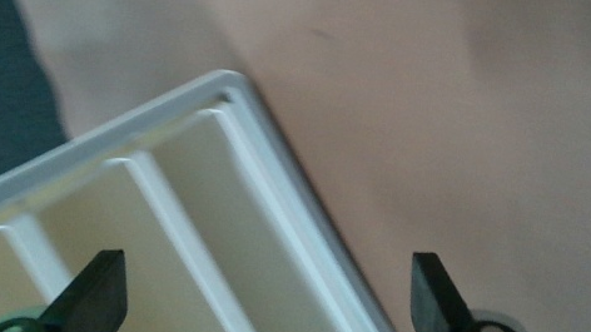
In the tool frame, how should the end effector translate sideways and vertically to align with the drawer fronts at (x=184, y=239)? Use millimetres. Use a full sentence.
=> The alignment correction needed for the drawer fronts at (x=184, y=239) in the gripper's frame is 56 millimetres to the left and 31 millimetres down.
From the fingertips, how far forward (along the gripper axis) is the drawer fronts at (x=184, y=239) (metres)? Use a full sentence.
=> Measured along the approach axis, the fingertips are short of the drawer fronts at (x=184, y=239) by 0.112 metres.
